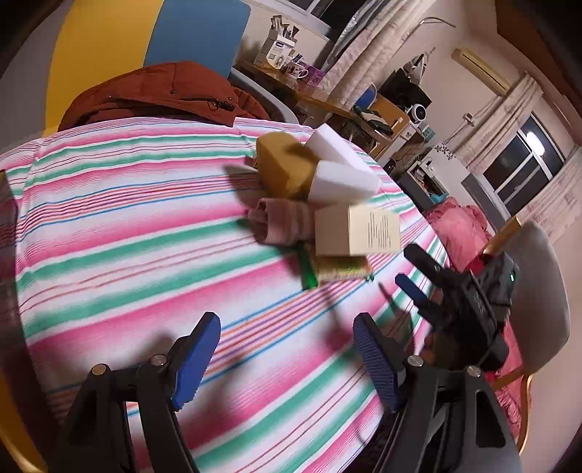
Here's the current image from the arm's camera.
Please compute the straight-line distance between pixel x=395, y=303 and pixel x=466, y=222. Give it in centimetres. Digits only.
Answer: 145.3
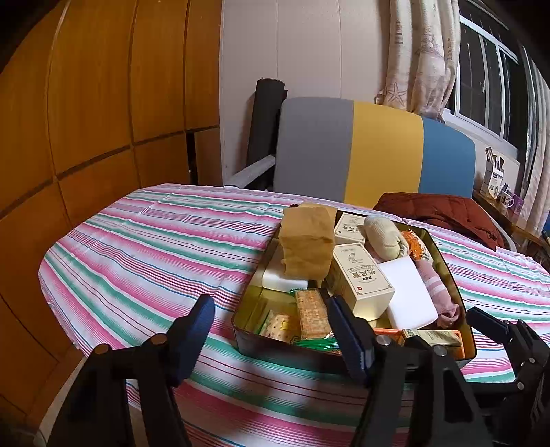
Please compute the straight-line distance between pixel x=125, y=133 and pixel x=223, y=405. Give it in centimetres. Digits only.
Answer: 92.4
